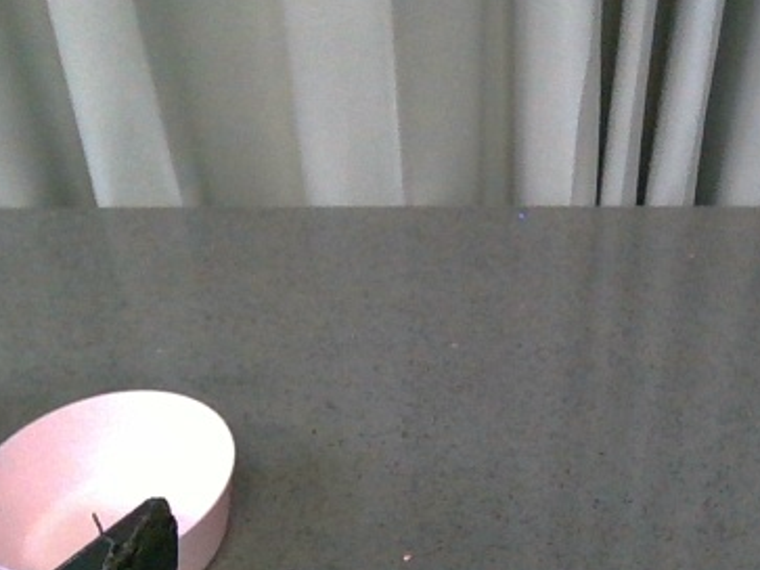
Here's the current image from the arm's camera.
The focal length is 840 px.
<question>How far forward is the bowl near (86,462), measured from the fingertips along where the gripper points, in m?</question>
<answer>0.256</answer>
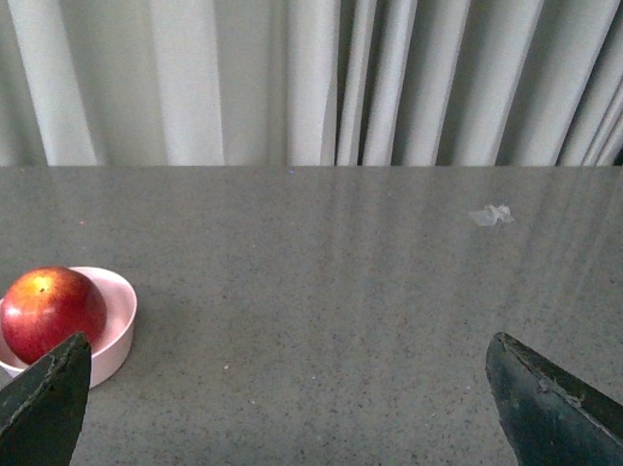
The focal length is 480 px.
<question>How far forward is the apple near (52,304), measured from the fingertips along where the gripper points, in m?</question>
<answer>0.203</answer>
